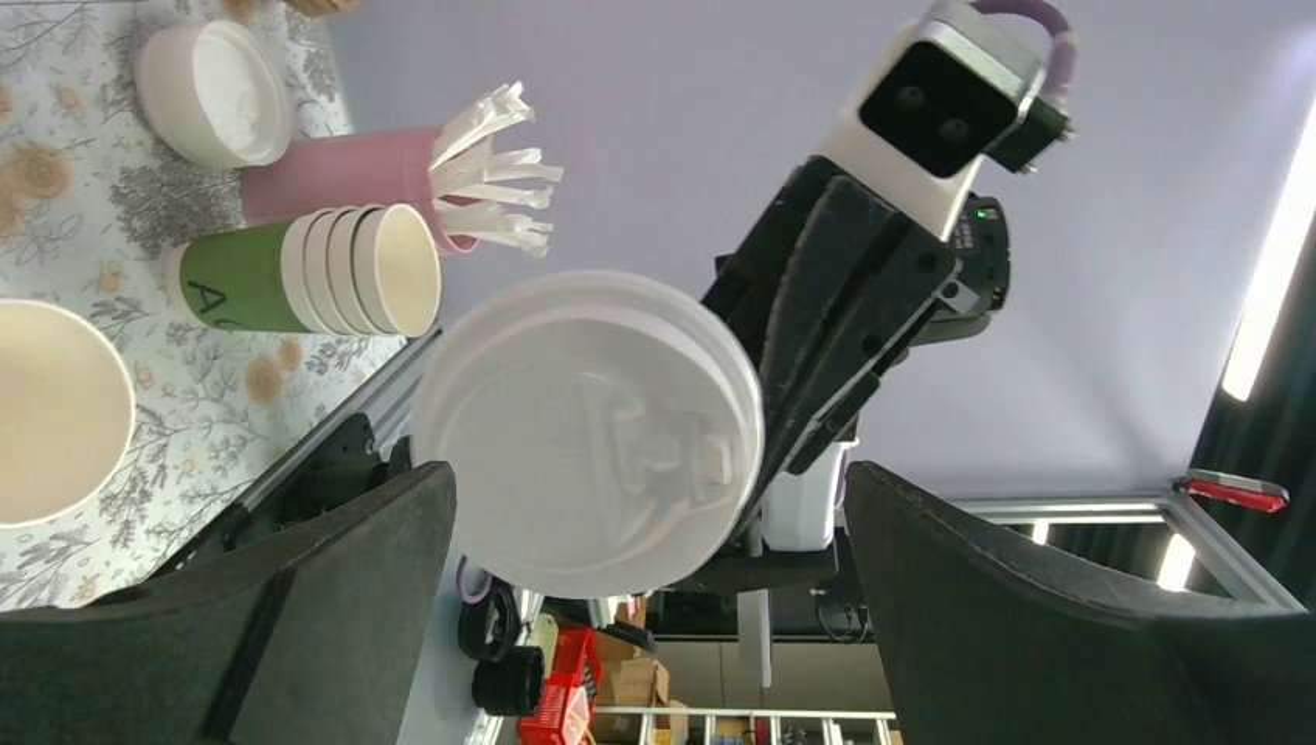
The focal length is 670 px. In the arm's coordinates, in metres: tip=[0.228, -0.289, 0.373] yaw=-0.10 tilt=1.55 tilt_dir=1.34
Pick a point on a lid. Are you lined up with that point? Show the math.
Lid: pixel (587, 412)
Going straight down, the gripper lands: left of the picture
Gap right in the picture ≈ 0.003 m
Gap up in the picture ≈ 0.016 m
Picture right, in the arm's axes = (cos(yaw), sin(yaw)) = (cos(-0.10), sin(-0.10)) = (0.995, -0.100)
Picture up, in the arm's axes = (-sin(yaw), cos(yaw)) = (0.100, 0.995)
Move = gap right × picture right + gap up × picture up = 0.003 × (0.995, -0.100) + 0.016 × (0.100, 0.995) = (0.005, 0.016) m
Goal = tip + move = (0.228, -0.289) + (0.005, 0.016) = (0.233, -0.273) m
Distance to move = √(0.005² + 0.016²) = 0.017 m
Lined up (within 0.02 m)? 0.017 < 0.02, so yes
